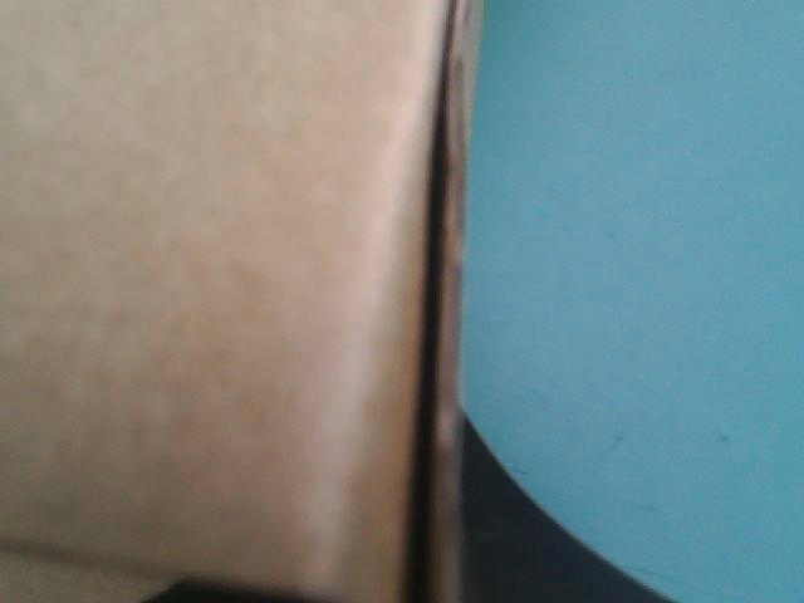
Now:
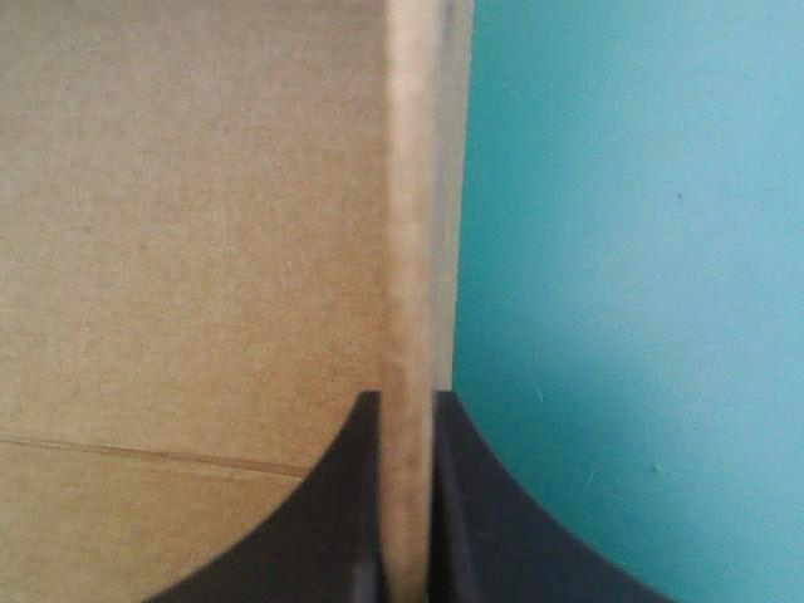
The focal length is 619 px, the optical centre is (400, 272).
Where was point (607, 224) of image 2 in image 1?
[703, 81]
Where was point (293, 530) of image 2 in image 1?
on the gripper
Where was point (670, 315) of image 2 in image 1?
[782, 229]
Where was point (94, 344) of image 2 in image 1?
out of view
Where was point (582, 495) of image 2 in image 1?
[619, 479]
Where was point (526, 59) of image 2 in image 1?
out of view
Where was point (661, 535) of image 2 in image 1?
[737, 555]
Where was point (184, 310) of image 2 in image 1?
out of view
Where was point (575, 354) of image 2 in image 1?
[633, 263]
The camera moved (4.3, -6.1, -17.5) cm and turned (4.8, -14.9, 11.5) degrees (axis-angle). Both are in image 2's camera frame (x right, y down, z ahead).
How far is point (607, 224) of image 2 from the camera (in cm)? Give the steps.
In image 1: (703, 81)
Lens distortion: small
Without the rotation = (703, 81) rotated by (-4.8, 14.9, -11.5) degrees = (873, 27)
Shift in x = 873 − 607 = 266 px
Pixels from centre = 873 − 400 = 473 px
Depth = (focal length × move right − pixels from centre × move ahead) ÷ shift = (619 × 4.3 − 473 × (-17.5)) ÷ 266 = (2661.7 − (-8277.5)) ÷ 266 = 10939.2 ÷ 266 = 41.1 cm
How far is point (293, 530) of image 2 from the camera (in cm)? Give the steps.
In image 1: it moves with the camera, so can't triangulate
Estimated depth ≈ 7.3 cm
